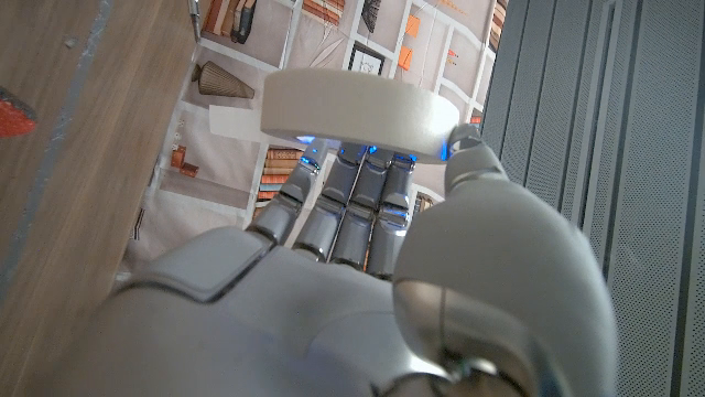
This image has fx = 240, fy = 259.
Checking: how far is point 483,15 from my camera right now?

83.5 centimeters

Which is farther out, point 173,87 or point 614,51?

point 614,51

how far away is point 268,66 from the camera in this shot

61.8 centimeters

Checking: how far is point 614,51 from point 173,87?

181.1 centimeters

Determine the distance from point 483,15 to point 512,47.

124.0 centimeters

